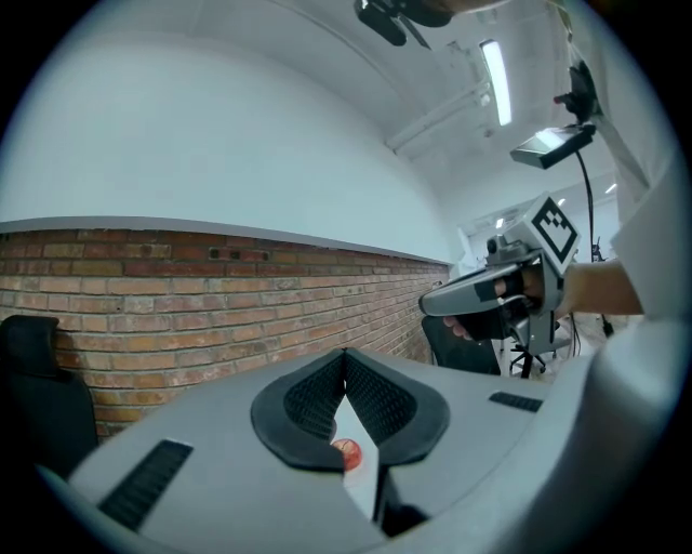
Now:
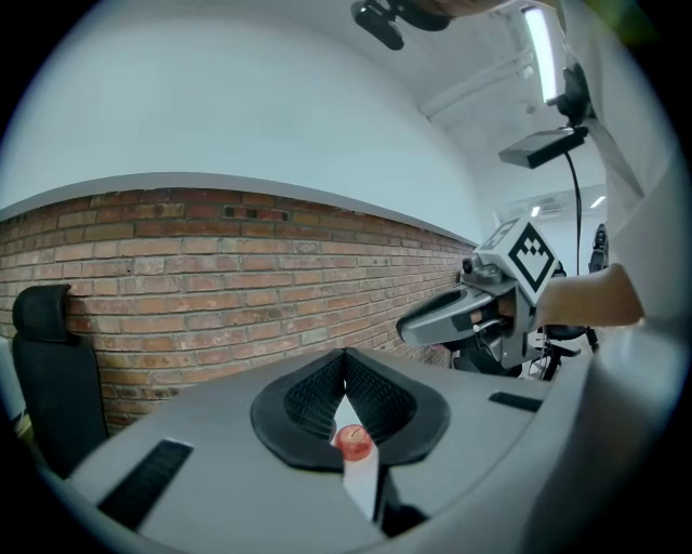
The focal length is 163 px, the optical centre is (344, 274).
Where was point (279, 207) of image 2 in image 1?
[260, 248]
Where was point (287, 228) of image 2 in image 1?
[267, 267]
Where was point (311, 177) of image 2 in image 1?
[289, 222]
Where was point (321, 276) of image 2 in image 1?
[301, 309]
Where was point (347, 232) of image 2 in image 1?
[322, 266]
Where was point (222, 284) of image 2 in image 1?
[209, 322]
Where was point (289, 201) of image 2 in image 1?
[268, 242]
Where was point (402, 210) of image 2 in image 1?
[371, 243]
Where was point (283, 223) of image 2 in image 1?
[264, 262]
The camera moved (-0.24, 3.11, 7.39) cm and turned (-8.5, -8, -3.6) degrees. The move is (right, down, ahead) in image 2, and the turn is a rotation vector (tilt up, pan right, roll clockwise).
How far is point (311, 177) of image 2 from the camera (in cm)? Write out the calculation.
Match in image 1: (289, 222)
Lens distortion: too large to triangulate
Depth ~ 48.4 cm
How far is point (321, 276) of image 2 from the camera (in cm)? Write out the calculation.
Match in image 1: (301, 309)
Lens distortion: small
Corrected for the turn = (301, 309) rotated by (8.5, 8, 3.6) degrees = (324, 282)
Shift in y = 282 - 276 = 6 px, too small to triangulate
Depth ~ 65.4 cm
